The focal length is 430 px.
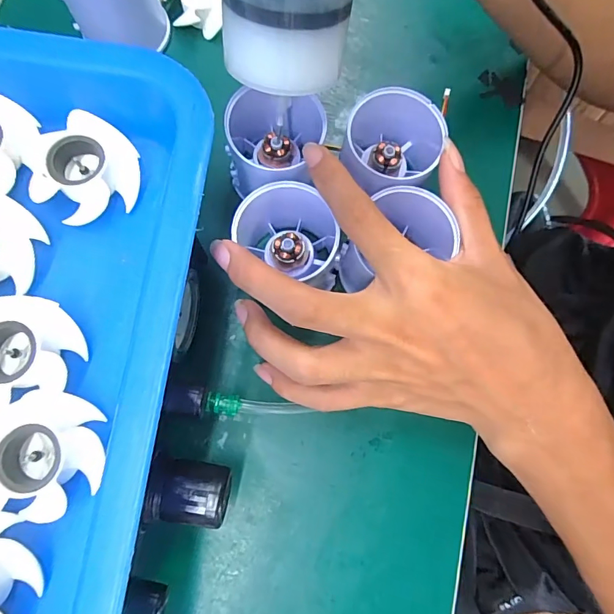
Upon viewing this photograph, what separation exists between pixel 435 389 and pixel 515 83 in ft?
0.726

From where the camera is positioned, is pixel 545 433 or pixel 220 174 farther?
pixel 220 174

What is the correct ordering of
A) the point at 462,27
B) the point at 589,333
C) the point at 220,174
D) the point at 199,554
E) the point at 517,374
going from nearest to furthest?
the point at 517,374
the point at 199,554
the point at 220,174
the point at 462,27
the point at 589,333

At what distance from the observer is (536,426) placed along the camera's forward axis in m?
0.194

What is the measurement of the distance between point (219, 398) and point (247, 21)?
0.164m

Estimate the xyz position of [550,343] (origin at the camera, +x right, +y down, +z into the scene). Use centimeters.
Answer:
(10.7, 1.6, 19.0)

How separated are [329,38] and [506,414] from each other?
0.178 metres

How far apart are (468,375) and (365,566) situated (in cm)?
11.4

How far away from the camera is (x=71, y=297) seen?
0.180 m

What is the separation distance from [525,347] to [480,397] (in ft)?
0.097

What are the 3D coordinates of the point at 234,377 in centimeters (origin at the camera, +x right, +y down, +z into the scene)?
(-4.0, 3.9, 23.9)

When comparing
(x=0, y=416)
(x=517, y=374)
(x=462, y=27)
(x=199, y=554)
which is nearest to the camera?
(x=0, y=416)

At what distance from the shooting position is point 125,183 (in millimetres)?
185

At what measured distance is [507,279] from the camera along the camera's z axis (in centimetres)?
19.8

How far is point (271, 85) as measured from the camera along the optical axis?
0.596 ft

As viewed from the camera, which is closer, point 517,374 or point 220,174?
point 517,374

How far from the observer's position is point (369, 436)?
0.774ft

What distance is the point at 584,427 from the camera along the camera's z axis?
0.633 feet

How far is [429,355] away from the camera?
190 millimetres

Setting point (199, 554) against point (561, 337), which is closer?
point (561, 337)

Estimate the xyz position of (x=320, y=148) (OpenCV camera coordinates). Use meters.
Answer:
(0.006, -0.076, 0.206)

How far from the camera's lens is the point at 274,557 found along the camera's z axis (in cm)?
22.1

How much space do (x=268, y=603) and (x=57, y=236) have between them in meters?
0.201
